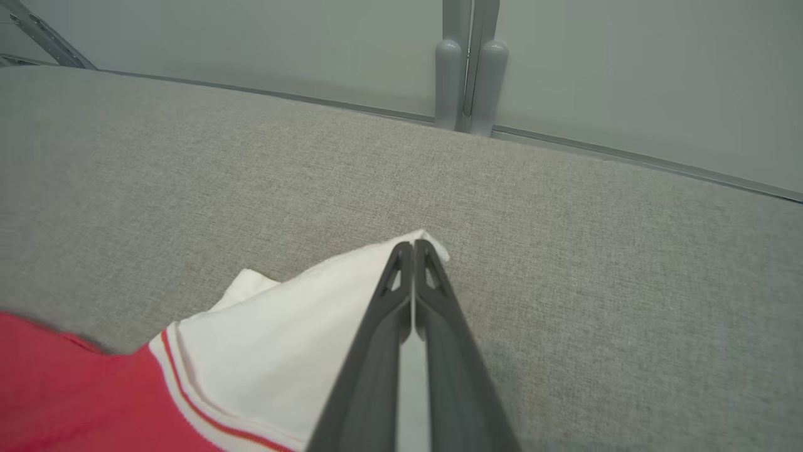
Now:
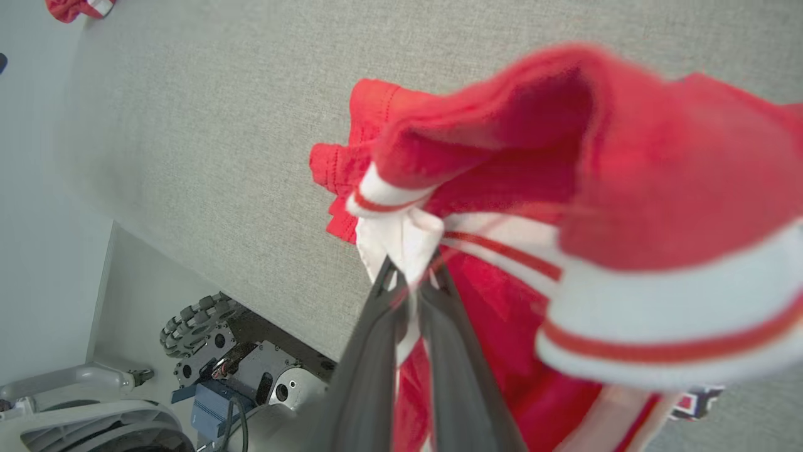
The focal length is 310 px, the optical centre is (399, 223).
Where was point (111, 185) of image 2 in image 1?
out of view
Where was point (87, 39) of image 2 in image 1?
out of view
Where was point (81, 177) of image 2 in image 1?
out of view
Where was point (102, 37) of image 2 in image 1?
out of view
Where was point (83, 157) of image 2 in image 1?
out of view
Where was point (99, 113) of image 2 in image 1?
out of view
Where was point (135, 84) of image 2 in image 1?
out of view
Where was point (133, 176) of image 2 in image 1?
out of view
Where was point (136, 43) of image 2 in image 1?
out of view
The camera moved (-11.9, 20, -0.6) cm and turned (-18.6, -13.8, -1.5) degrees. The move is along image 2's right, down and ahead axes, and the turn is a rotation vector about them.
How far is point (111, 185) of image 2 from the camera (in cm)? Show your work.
Match in image 1: out of view, so can't triangulate
Depth by eye ≈ 32.6 cm
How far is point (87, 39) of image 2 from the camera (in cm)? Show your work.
Match in image 1: out of view, so can't triangulate
Depth by eye ≈ 35.9 cm
